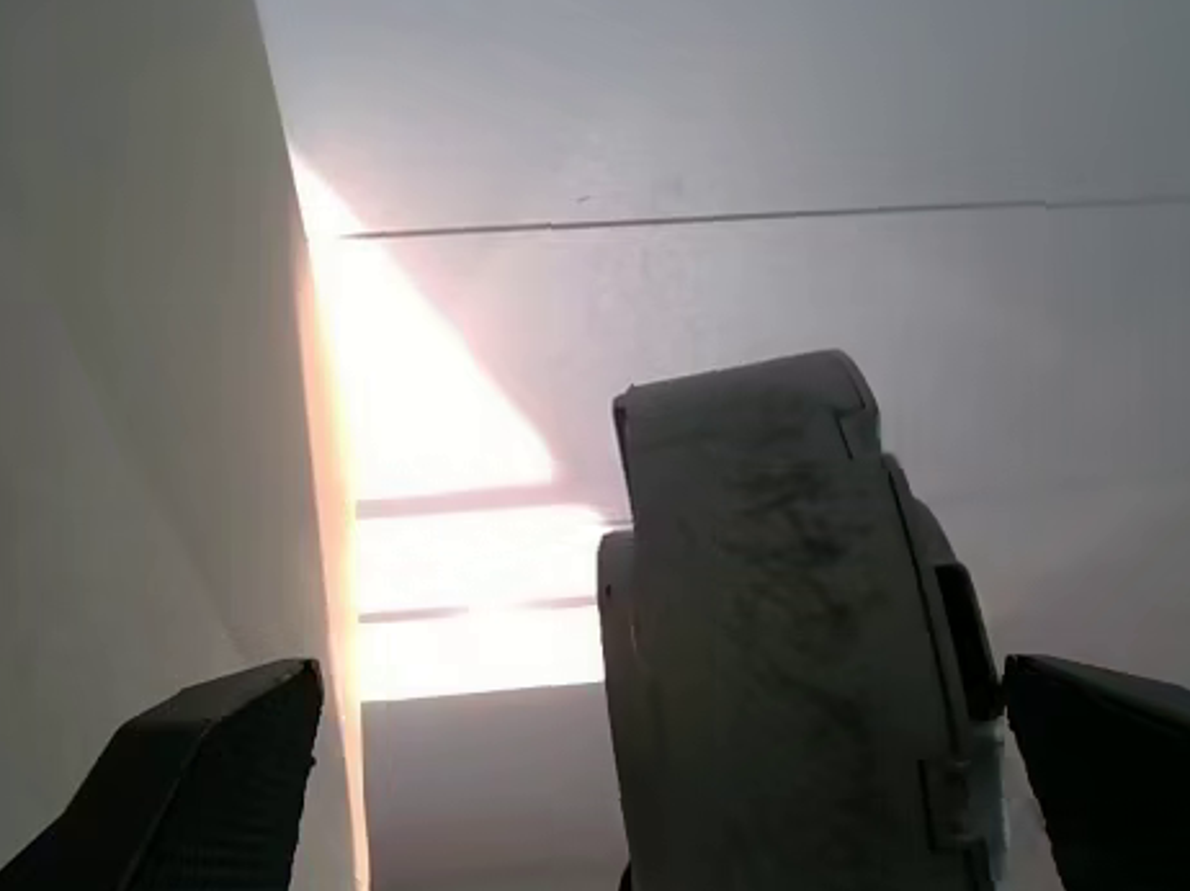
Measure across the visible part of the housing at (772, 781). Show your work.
Physical size ~ 3.6 cm
Edges: (619, 777), (1000, 789)
Size in the image = sqrt((1000 - 619)**2 + (789 - 777)**2) = 381 px
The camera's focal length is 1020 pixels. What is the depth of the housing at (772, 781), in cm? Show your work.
Distance from the camera = focal length * physical size / size in the image = 1020 * 3.6 / 381 = 9.6 cm
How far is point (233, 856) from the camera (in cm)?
8.1
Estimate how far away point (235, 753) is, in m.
0.083
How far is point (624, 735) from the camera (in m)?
0.102
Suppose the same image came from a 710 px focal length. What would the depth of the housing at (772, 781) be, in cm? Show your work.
Distance from the camera = focal length * physical size / size in the image = 710 * 3.6 / 381 = 6.7 cm
